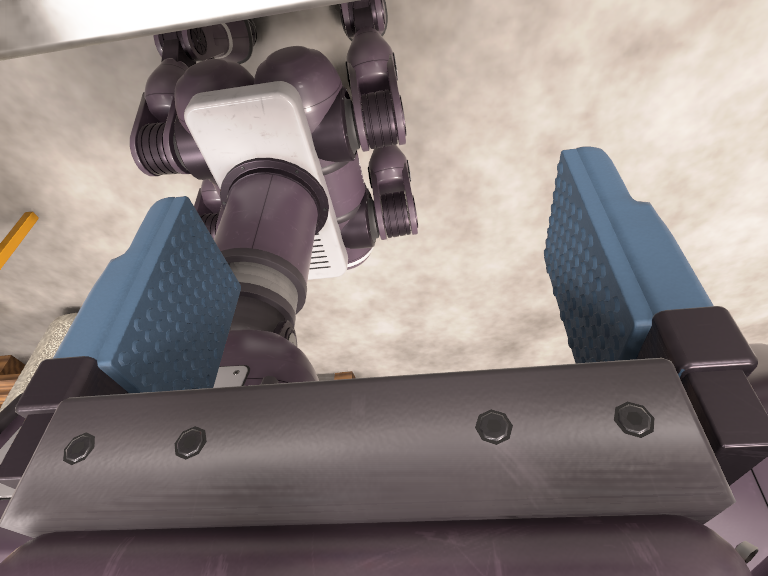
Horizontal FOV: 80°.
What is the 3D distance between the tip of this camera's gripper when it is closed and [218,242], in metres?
0.619

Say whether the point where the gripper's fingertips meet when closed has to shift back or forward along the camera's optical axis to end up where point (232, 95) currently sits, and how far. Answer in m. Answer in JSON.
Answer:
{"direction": "forward", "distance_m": 0.582}

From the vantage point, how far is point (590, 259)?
0.094m

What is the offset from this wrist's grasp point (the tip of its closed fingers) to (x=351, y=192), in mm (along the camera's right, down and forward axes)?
(-62, -172, 781)

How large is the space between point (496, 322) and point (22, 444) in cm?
214.3

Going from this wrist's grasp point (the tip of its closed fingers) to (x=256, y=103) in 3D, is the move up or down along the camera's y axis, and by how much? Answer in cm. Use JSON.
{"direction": "up", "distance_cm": 26.7}

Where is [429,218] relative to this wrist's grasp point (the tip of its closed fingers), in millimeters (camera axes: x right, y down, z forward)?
(166, -234, 1531)

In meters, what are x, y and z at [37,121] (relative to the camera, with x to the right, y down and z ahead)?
(-1.044, -0.502, 1.387)

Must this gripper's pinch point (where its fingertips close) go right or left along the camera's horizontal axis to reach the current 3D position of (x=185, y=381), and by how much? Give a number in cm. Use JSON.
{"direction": "left", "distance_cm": 4.7}

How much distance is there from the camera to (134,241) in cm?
11.2

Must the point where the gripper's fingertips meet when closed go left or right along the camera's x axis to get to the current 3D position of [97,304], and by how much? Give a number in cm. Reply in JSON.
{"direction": "left", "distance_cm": 5.9}

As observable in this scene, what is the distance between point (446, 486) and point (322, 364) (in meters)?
2.434

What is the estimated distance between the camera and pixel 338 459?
0.062 meters

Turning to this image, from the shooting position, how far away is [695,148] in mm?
1433

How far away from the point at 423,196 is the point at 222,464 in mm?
1568

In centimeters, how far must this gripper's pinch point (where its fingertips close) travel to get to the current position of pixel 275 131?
67.9

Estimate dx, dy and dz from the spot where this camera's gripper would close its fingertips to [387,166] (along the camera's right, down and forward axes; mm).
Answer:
(9, -243, 854)

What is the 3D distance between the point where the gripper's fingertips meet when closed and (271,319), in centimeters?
53.2

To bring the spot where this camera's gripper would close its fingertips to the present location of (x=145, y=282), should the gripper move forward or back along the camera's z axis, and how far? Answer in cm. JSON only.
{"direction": "back", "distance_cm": 2.9}

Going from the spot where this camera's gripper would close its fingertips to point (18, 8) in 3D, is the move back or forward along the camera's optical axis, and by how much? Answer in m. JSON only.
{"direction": "forward", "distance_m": 0.252}
